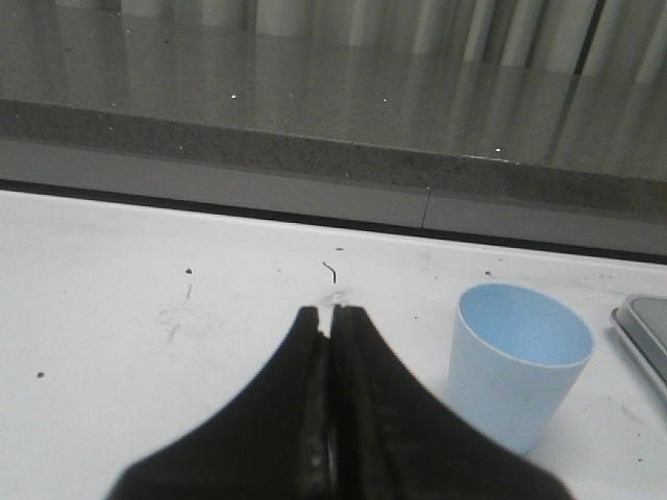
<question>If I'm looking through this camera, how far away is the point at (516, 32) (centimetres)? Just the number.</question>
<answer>105</answer>
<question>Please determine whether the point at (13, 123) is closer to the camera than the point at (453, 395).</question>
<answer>Nope</answer>
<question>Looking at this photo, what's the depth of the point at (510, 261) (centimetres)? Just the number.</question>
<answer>52</answer>
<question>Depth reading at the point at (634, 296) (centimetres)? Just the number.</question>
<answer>42</answer>
